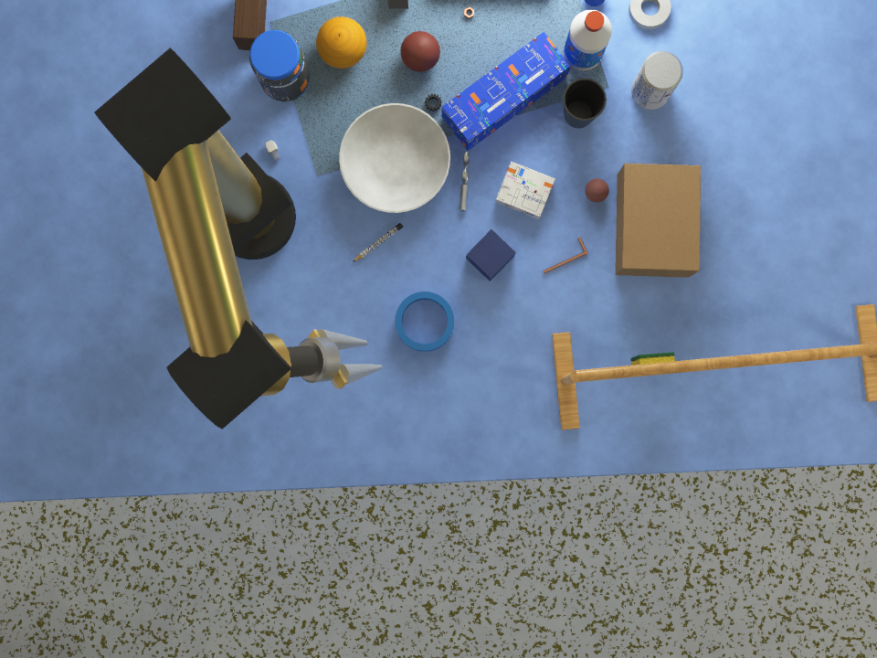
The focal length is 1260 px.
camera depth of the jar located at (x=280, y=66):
2.00 m
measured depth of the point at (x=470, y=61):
2.14 m
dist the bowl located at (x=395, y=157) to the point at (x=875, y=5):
0.86 m
